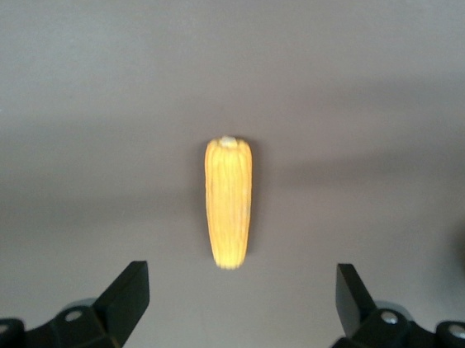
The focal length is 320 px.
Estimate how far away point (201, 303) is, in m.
0.435
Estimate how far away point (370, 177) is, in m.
0.383
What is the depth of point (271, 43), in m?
0.335
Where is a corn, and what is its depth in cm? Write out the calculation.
Pixel: (227, 201)
Edge pixels: (206, 202), (251, 202)
Size in the image = 251 - 206 = 45 px
Actual size ~ 5.0 cm
Depth = focal length * actual size / size in the image = 320 * 5.0 / 45 = 35.6 cm
